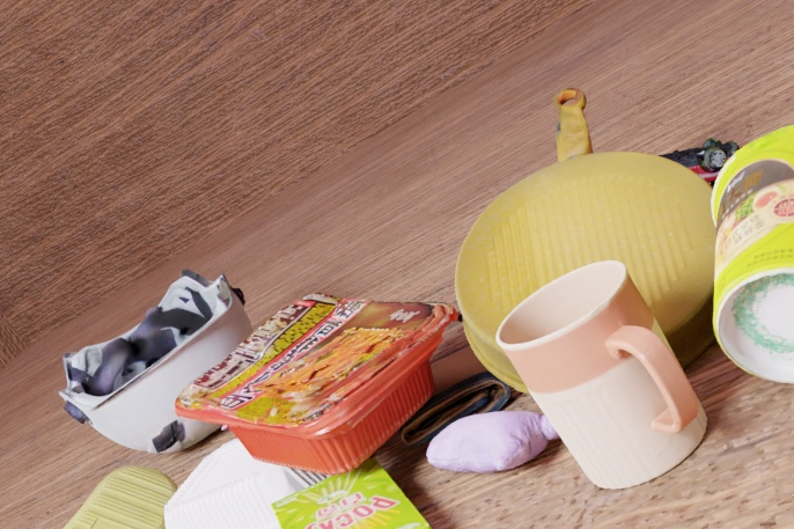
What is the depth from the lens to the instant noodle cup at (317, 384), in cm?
78.7
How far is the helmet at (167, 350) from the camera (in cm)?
120.0
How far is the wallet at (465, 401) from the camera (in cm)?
83.9
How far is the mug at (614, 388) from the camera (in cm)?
59.2
